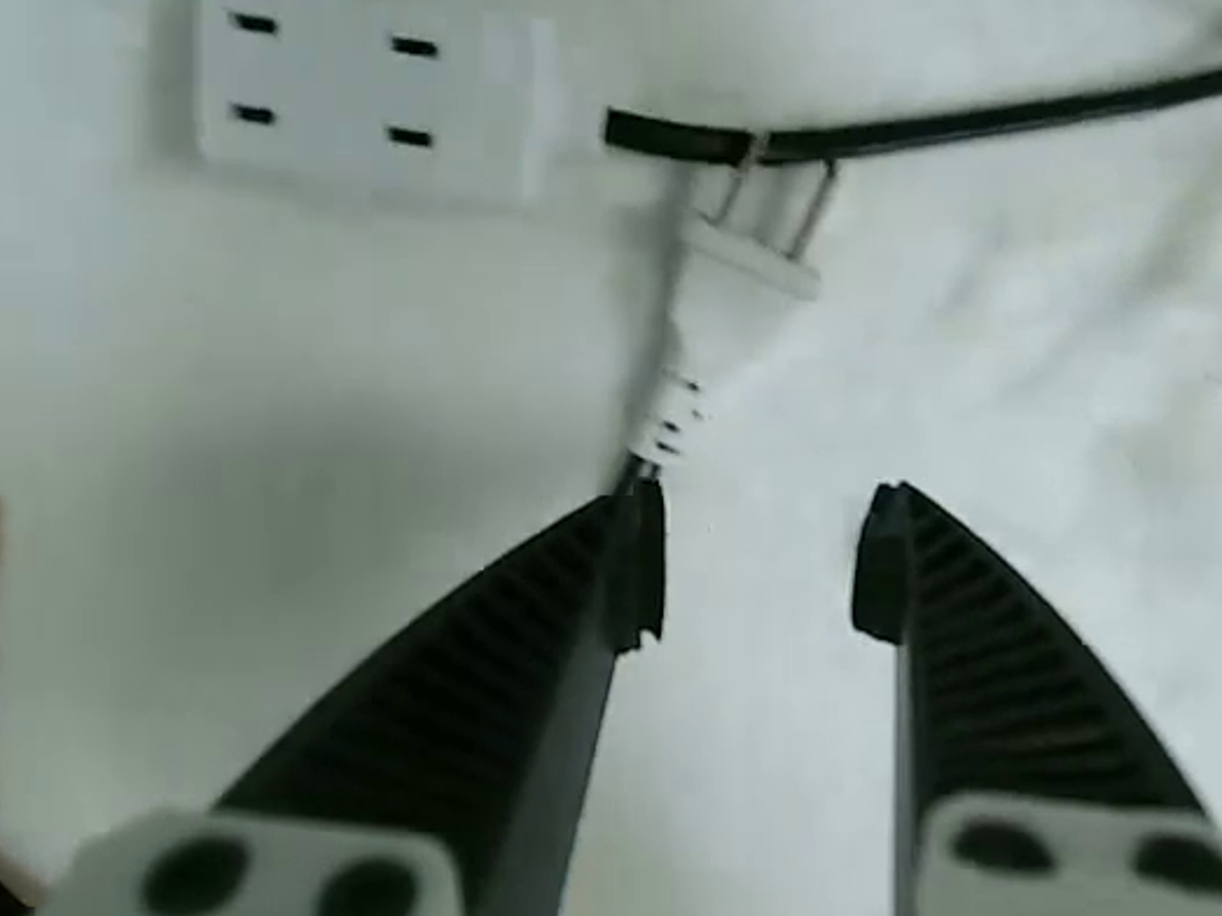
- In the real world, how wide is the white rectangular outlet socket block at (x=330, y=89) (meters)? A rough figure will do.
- 0.03 meters.
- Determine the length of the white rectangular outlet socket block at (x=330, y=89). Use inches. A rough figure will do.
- 2 inches.
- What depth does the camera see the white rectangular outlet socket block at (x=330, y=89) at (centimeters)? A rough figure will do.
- 16 centimeters.
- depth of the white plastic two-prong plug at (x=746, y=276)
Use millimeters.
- 168 millimeters.
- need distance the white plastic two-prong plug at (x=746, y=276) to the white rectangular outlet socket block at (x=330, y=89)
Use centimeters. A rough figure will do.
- 7 centimeters.
